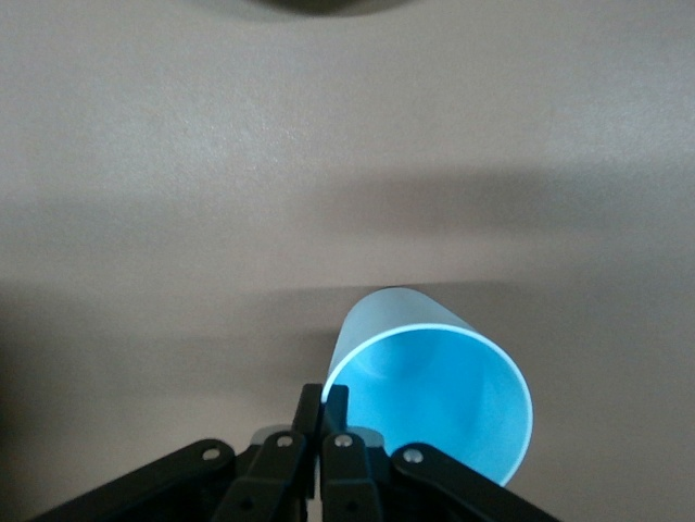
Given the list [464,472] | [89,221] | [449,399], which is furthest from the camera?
[89,221]

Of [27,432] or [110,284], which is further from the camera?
[27,432]

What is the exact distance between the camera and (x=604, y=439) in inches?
9.23

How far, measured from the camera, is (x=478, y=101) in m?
0.20

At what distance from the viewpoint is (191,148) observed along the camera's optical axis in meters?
0.21

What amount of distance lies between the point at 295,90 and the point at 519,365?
0.603 feet

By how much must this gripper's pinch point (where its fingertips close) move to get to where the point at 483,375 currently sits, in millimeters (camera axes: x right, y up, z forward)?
(66, 16, 11)

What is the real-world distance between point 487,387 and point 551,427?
0.09 meters

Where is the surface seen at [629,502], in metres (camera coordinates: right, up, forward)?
(0.161, -0.137, 0.242)

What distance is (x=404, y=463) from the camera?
0.352 feet

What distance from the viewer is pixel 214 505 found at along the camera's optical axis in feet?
0.36

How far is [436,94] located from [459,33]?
1.12 inches

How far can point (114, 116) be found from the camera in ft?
0.69

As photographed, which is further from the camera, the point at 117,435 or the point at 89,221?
the point at 117,435

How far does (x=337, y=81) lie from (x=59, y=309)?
0.20 metres

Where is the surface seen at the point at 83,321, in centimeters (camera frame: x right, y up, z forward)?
(-15.0, -3.1, 23.4)

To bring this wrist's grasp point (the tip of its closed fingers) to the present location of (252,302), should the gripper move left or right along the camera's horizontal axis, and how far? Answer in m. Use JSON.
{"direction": "left", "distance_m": 0.043}

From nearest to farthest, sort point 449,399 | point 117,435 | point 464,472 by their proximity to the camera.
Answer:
point 464,472
point 449,399
point 117,435

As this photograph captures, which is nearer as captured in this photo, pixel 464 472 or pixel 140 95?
pixel 464 472

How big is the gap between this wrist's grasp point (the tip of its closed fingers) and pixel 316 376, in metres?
0.07

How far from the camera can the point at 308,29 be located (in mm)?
196

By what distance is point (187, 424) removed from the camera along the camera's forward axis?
9.65 inches

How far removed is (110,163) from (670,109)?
275 millimetres

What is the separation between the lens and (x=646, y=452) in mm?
235

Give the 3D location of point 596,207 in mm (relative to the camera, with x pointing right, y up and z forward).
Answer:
(122, 29, 207)

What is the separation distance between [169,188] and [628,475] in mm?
299

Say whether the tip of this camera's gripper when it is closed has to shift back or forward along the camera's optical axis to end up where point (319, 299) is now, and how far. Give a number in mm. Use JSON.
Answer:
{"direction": "forward", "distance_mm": 60}
